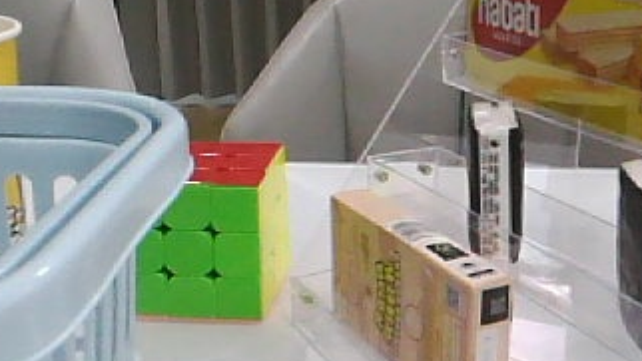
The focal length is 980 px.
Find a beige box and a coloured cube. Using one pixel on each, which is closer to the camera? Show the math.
Beige box: at (423, 300), depth ≈ 49.8 cm
Coloured cube: at (214, 258), depth ≈ 59.7 cm
Compare the depths: 49.8 < 59.7
Closer to the camera: beige box
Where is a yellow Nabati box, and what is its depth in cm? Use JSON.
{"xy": [631, 38], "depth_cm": 46.8}
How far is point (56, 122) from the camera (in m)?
0.386
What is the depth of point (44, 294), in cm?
22.7
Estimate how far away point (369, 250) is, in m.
0.543
